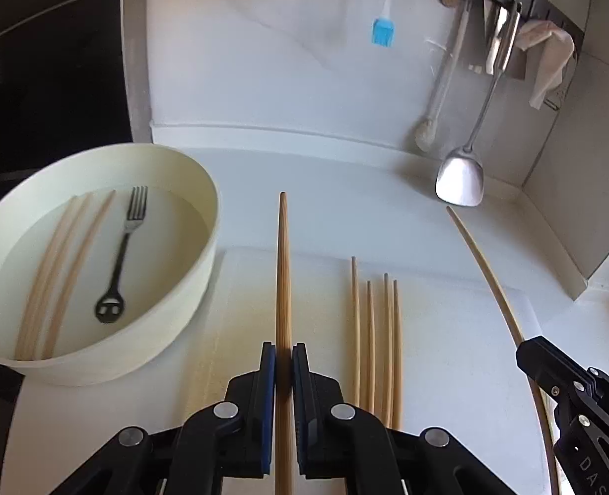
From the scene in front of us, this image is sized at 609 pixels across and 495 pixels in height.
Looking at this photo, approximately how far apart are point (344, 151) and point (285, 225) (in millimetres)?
354

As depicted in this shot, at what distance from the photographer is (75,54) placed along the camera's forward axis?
0.889 ft

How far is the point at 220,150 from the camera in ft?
1.554

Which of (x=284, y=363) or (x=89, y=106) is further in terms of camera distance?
(x=89, y=106)

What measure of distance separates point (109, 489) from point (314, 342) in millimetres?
211

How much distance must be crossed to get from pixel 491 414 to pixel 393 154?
423mm

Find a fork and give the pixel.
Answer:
(119, 263)

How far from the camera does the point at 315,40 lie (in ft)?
1.232

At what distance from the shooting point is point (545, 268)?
40.7 centimetres

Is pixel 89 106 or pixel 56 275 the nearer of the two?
pixel 56 275

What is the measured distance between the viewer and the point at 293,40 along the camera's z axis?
37.5cm

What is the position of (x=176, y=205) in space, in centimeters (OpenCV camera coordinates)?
(-14.3, -4.9, 32.1)

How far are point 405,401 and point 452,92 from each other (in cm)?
46.6

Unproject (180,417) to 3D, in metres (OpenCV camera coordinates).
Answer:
(-0.090, 0.124, 0.185)

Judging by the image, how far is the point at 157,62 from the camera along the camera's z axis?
1.230 feet

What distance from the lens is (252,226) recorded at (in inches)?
13.65

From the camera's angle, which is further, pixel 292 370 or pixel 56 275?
pixel 56 275

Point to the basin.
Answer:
(204,222)

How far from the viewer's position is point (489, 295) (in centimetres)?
31.9

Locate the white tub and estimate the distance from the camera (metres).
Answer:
(184, 286), 0.186 metres
